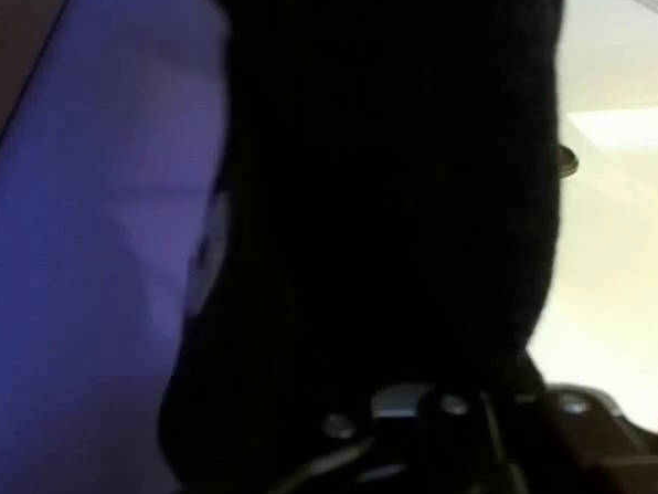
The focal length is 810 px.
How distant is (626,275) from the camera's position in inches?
21.02

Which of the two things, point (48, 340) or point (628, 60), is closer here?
point (48, 340)

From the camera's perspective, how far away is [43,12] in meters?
0.852

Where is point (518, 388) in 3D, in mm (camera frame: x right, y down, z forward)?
(32, 24, 136)

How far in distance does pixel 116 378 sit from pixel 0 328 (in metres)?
0.081

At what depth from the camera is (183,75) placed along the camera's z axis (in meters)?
0.806

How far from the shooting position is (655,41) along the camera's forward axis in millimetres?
964

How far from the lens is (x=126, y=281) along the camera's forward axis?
0.488 meters

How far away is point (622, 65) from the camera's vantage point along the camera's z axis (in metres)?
0.872

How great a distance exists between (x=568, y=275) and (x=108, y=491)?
0.326 metres

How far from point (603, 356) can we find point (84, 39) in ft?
2.215

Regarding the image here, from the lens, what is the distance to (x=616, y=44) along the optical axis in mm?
957

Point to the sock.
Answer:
(391, 124)

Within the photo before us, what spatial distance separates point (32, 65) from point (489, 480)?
2.506ft

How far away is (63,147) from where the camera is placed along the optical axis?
652mm

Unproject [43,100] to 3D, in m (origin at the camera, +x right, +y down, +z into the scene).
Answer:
(-0.259, -0.132, 0.737)

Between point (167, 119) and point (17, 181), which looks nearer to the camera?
point (17, 181)

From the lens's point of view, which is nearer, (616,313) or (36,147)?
(616,313)
